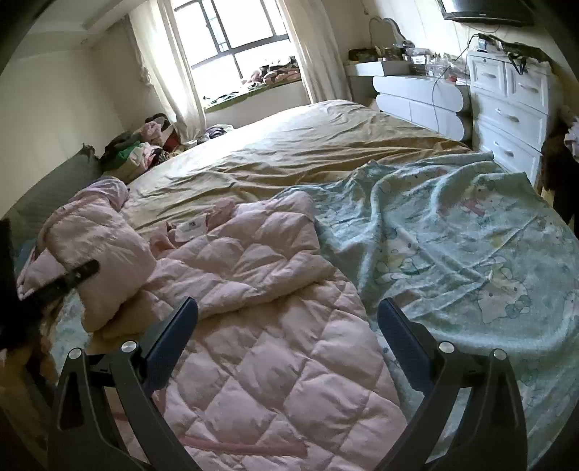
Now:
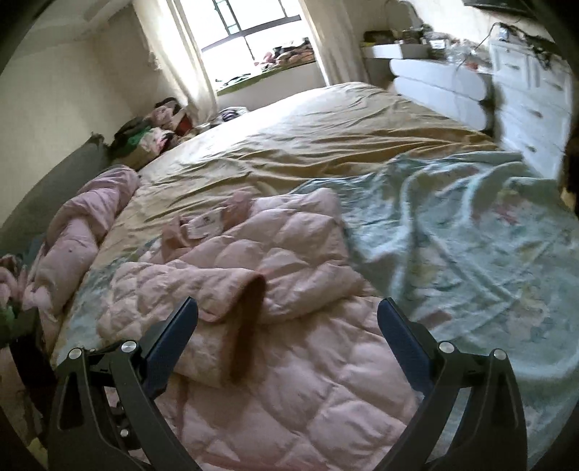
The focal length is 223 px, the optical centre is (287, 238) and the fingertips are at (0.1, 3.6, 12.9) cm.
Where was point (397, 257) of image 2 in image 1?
[365, 246]
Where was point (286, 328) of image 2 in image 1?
[261, 311]
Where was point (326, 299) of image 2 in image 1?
[298, 283]
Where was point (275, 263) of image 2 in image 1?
[254, 256]
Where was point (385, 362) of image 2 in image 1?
[356, 336]
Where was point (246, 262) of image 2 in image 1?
[228, 257]
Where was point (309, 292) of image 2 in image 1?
[283, 276]
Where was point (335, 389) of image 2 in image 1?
[308, 363]
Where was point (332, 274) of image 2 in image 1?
[304, 261]
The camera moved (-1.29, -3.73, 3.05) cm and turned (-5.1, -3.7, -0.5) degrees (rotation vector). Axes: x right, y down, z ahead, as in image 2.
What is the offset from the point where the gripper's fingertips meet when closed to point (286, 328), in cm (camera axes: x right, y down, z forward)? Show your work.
Same point in image 1: (261, 311)
Lens distortion: small
Without the rotation = (261, 311) rotated by (5.1, 3.7, 0.5) degrees = (275, 289)
Parallax in y = 289 - 328 = -39 px
Pixels from centre = 289 - 238 = 51 px
Depth = (focal length * move down - pixels from centre * move ahead) / parallax = (223 * (-3.73) - 51 * 3.05) / (-39) = (-831.79 - 155.55) / (-39) = -987.34 / (-39) = 25.3 cm
Right of the camera ~ -0.2 cm
Down from the camera ~ 10.9 cm
From the fingertips = (right, down, depth) - fingertips = (-0.2, 10.9, 25.3) - (0.1, 3.6, 12.9) = (-0.3, 7.3, 12.4) cm
If I closed now, would that point be between the fingertips? no
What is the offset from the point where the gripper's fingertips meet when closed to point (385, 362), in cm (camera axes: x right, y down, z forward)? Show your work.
Same point in image 1: (356, 336)
Lens distortion: too large to triangulate
Depth ~ 17.2 cm
Right of the camera ~ 9.3 cm
Down from the camera ~ 11.8 cm
From the fingertips = (right, down, depth) - fingertips = (9.3, 11.8, 17.2) - (0.1, 3.6, 12.9) = (9.2, 8.2, 4.3) cm
If I closed now, would that point be between the fingertips? no
